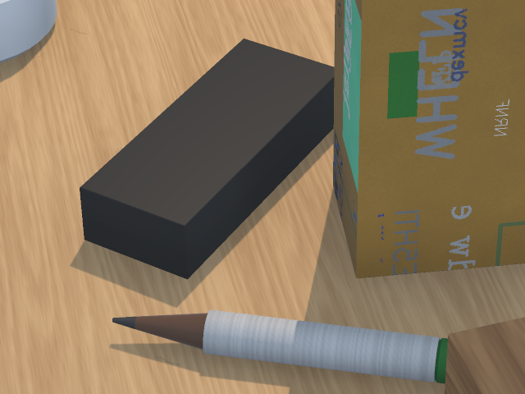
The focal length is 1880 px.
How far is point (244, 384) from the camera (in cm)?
63.7
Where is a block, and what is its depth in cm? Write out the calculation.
Location: (210, 158)
Endpoints: (164, 110), (261, 203)
Size in pixels = √((261 - 164)² + (203 - 110)²) = 134 px
Real size ≈ 5.2 cm
Depth = focal length · real size / size in pixels = 1880 · 5.2 / 134 = 73.0 cm
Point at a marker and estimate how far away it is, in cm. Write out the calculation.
Location: (302, 343)
Endpoints: (277, 362), (282, 318)
Size in pixels = √((282 - 277)² + (362 - 318)²) = 44 px
Real size ≈ 1.5 cm
Depth = focal length · real size / size in pixels = 1880 · 1.5 / 44 = 64.1 cm
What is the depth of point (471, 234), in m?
0.67
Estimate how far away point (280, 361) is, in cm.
63.9
